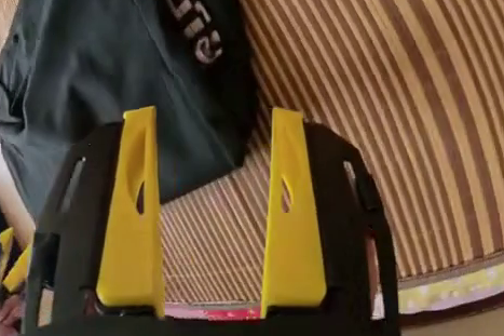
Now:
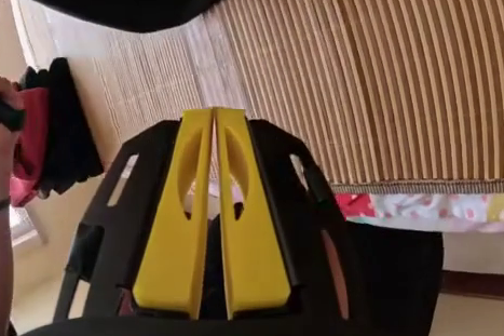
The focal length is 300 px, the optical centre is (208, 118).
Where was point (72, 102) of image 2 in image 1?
out of view
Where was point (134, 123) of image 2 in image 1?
hidden
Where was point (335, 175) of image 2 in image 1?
[211, 292]
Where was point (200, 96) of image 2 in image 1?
hidden
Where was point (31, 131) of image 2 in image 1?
out of view
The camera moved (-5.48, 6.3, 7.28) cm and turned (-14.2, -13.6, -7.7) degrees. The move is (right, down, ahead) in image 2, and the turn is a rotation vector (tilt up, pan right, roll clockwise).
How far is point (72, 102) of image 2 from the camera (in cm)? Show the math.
In image 1: out of view, so can't triangulate
Estimated depth ≈ 72.2 cm
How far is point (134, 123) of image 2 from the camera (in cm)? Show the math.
In image 1: hidden, so can't triangulate
Estimated depth ≈ 53.4 cm
